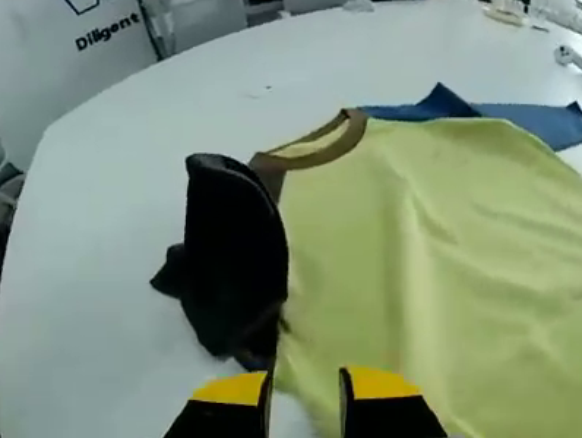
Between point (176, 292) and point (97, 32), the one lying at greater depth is point (97, 32).
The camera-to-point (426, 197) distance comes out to 0.235 m.
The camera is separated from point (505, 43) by 0.584 m.
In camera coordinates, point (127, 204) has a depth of 0.314 m.
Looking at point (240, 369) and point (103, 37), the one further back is point (103, 37).
